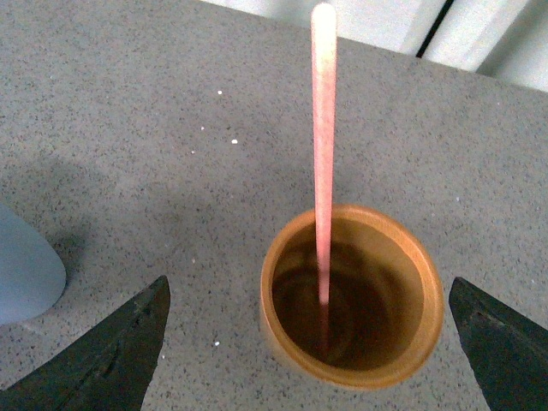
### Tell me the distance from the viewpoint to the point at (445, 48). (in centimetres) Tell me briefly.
The distance from the camera to the point at (445, 48) is 38.5cm.

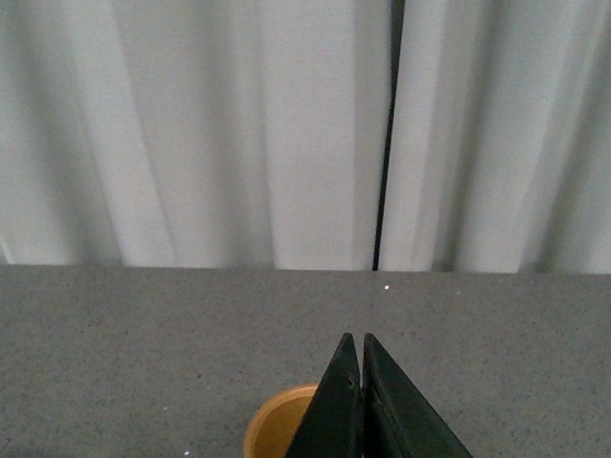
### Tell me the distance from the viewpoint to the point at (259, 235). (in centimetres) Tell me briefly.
The distance from the camera to the point at (259, 235) is 63.5cm.

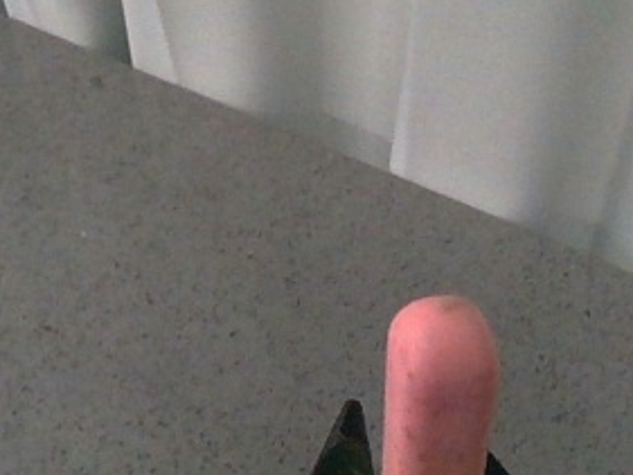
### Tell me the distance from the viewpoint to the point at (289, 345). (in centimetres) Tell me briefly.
The distance from the camera to the point at (289, 345) is 46.0cm.

